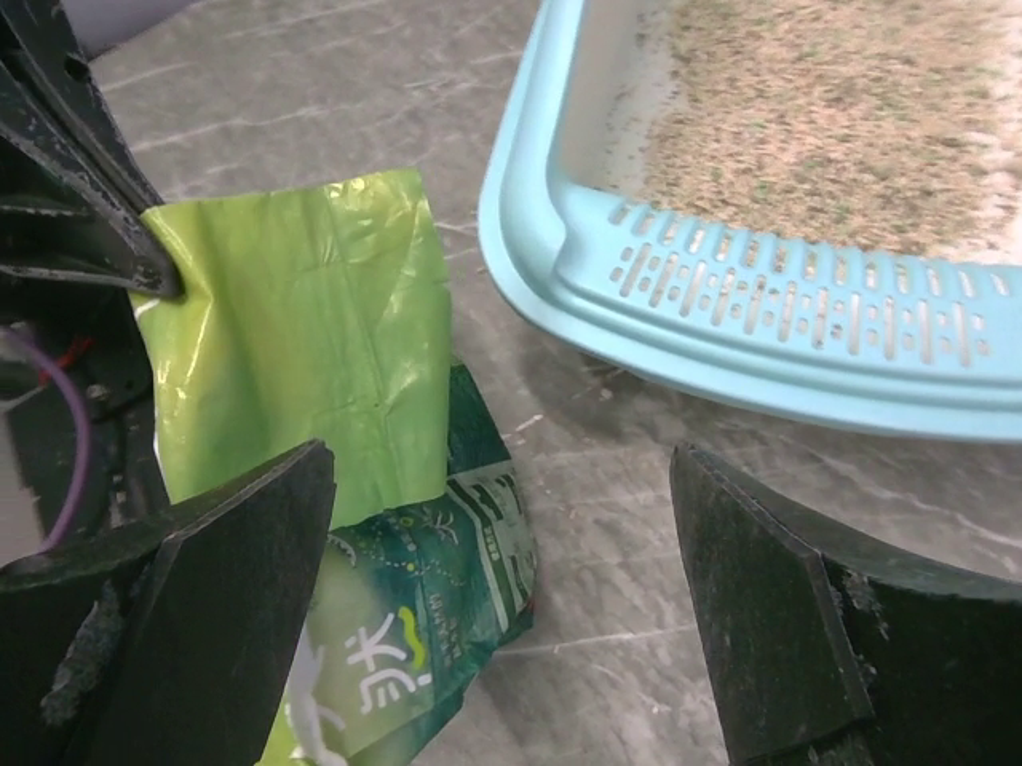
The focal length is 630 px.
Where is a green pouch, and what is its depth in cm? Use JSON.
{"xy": [310, 327], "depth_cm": 22.0}
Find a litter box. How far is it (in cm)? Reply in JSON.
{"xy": [832, 335], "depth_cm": 27.2}
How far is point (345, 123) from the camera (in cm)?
49.1
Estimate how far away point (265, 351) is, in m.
0.213
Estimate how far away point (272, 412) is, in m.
0.213
